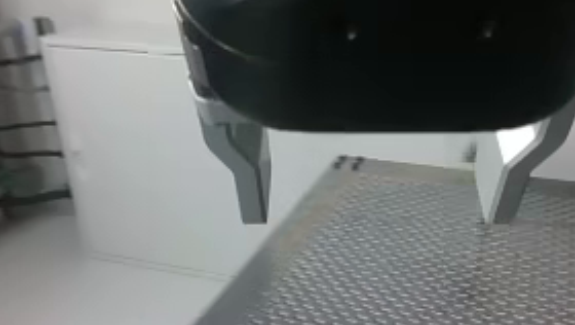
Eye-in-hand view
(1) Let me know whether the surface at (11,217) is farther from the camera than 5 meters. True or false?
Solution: false
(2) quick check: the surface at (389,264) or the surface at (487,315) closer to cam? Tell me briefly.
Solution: It looks like the surface at (487,315) is nearer.
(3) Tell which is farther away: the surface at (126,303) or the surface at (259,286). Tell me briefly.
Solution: I'd go with the surface at (126,303).
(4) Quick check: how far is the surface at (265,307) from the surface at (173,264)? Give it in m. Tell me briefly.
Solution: Around 1.330 meters, point to point.
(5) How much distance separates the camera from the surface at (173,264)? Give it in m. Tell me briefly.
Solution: The depth is 1.938 meters.
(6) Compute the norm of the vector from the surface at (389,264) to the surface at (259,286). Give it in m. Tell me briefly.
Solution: About 0.154 meters apart.
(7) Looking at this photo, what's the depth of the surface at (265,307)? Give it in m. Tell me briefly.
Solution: Roughly 0.659 meters from the viewpoint.
